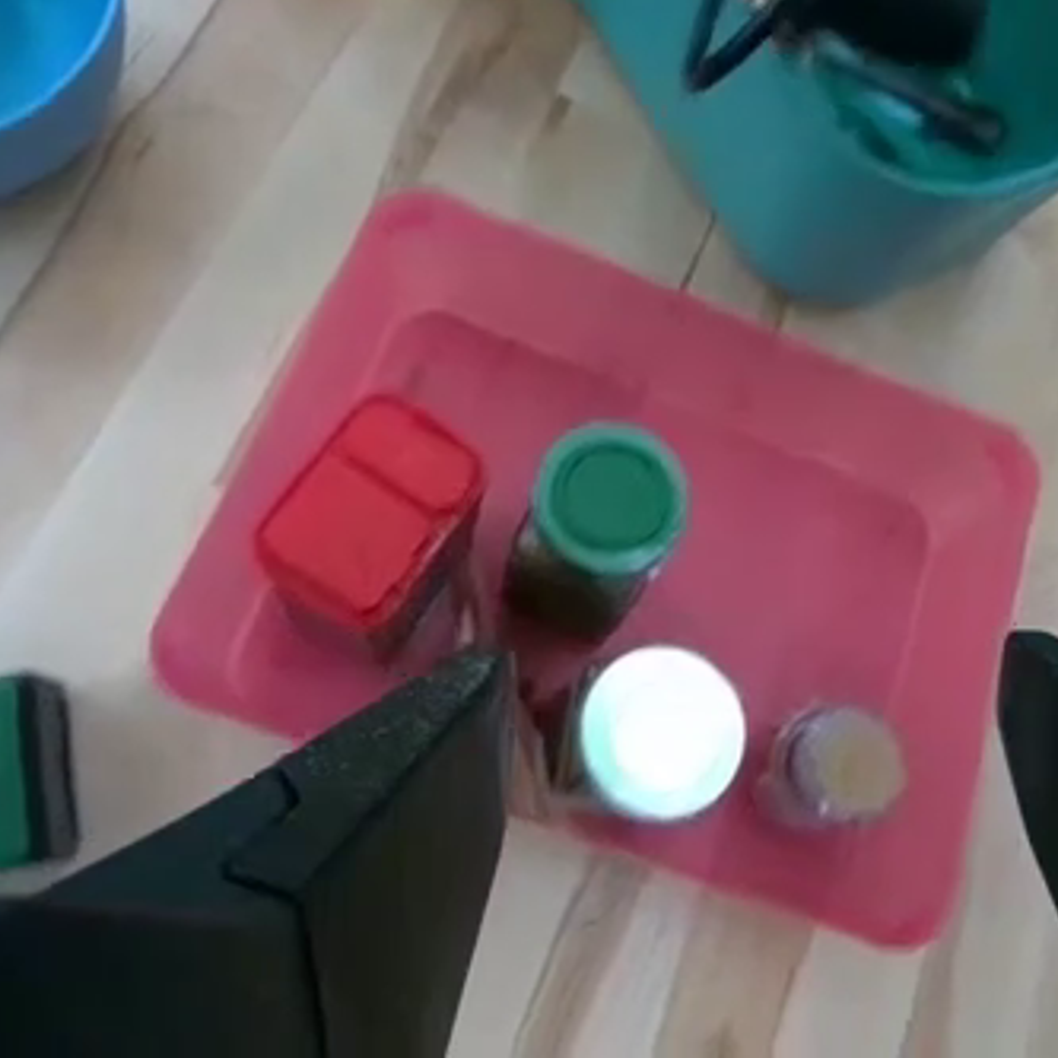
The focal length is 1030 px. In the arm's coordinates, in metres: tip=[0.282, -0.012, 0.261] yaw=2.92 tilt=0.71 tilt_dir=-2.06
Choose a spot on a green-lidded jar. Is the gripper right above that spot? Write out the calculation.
Green-lidded jar: pixel (608, 506)
Spot straight below the gripper: (555, 779)
Gap right in the picture ≈ 0.008 m
Gap up in the picture ≈ 0.073 m
Picture right, in the arm's axes = (cos(yaw), sin(yaw)) = (cos(2.92), sin(2.92)) = (-0.976, 0.220)
Picture up, in the arm's axes = (-sin(yaw), cos(yaw)) = (-0.220, -0.976)
Move = gap right × picture right + gap up × picture up = 0.008 × (-0.976, 0.220) + 0.073 × (-0.220, -0.976) = (-0.024, -0.069) m
New position = tip + move = (0.282, -0.012) + (-0.024, -0.069) = (0.258, -0.081) m
Distance to move = √((-0.024)² + (-0.069)²) = 0.073 m
Lined up (within 0.02 m)? 0.073 ≥ 0.02, so no
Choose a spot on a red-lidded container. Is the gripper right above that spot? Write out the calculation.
Red-lidded container: pixel (360, 535)
Spot straight below the gripper: (555, 779)
Gap right in the picture ≈ -0.059 m
Gap up in the picture ≈ 0.067 m
Picture right, in the arm's axes = (cos(yaw), sin(yaw)) = (cos(2.92), sin(2.92)) = (-0.976, 0.220)
Picture up, in the arm's axes = (-sin(yaw), cos(yaw)) = (-0.220, -0.976)
Move = gap right × picture right + gap up × picture up = -0.059 × (-0.976, 0.220) + 0.067 × (-0.220, -0.976) = (0.043, -0.078) m
New position = tip + move = (0.282, -0.012) + (0.043, -0.078) = (0.325, -0.090) m
Distance to move = √(0.043² + (-0.078)²) = 0.089 m
Lined up (within 0.02 m)? 0.089 ≥ 0.02, so no
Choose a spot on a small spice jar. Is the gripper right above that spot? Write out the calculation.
Small spice jar: pixel (834, 783)
Spot straight below the gripper: (555, 779)
Gap right in the picture ≈ 0.092 m
Gap up in the picture ≈ 0.002 m
Picture right, in the arm's axes = (cos(yaw), sin(yaw)) = (cos(2.92), sin(2.92)) = (-0.976, 0.220)
Picture up, in the arm's axes = (-sin(yaw), cos(yaw)) = (-0.220, -0.976)
Move = gap right × picture right + gap up × picture up = 0.092 × (-0.976, 0.220) + 0.002 × (-0.220, -0.976) = (-0.090, 0.018) m
New position = tip + move = (0.282, -0.012) + (-0.090, 0.018) = (0.192, 0.006) m
Distance to move = √((-0.090)² + 0.018²) = 0.092 m
Lined up (within 0.02 m)? 0.092 ≥ 0.02, so no
